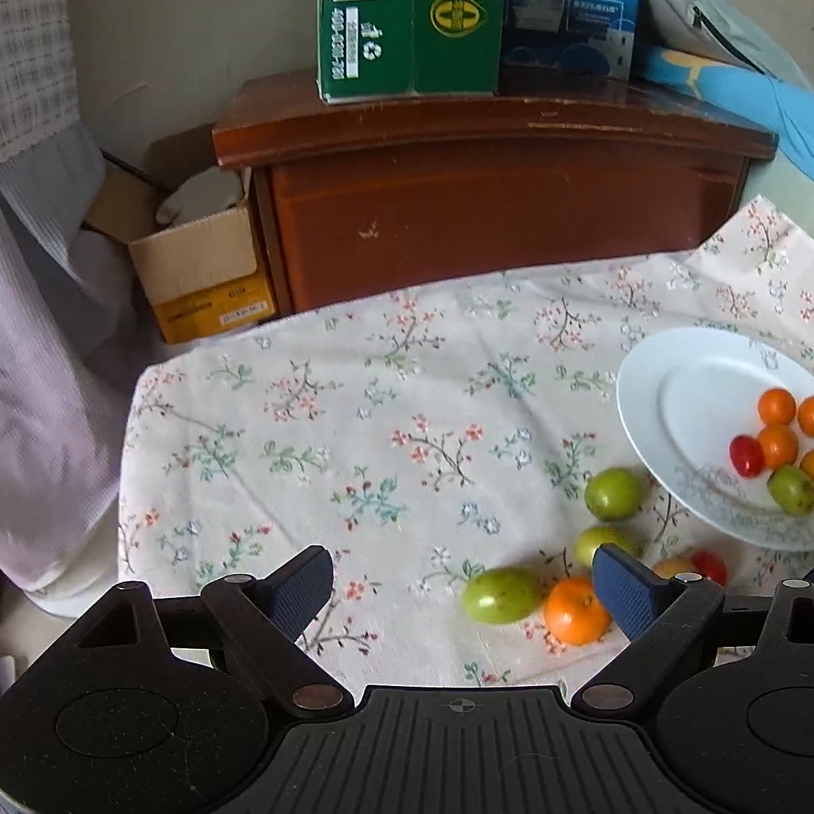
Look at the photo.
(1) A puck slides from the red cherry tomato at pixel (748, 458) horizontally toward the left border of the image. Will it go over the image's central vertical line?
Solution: yes
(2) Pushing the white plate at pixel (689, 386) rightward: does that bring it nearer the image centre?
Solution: no
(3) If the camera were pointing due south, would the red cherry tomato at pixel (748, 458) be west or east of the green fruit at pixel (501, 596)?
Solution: west
